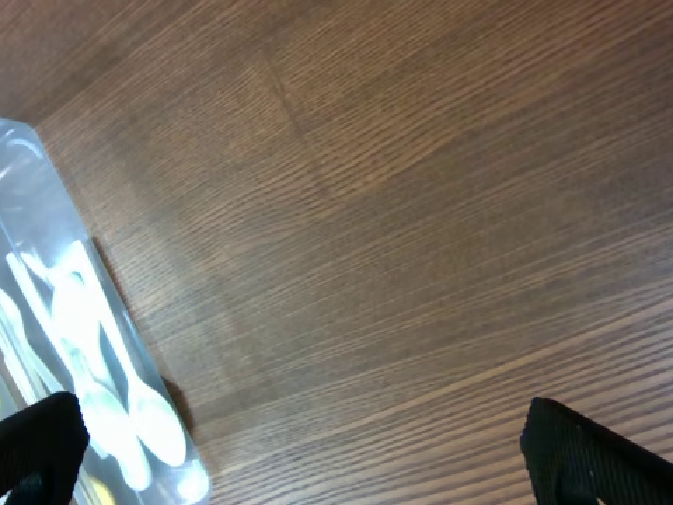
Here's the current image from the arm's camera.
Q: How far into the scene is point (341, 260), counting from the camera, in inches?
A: 10.5
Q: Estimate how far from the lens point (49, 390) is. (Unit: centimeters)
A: 32.4
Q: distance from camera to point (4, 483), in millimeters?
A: 67
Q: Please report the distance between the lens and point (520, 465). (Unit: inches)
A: 10.3
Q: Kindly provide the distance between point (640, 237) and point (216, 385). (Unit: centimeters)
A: 25.5
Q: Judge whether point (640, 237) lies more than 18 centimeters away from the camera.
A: Yes
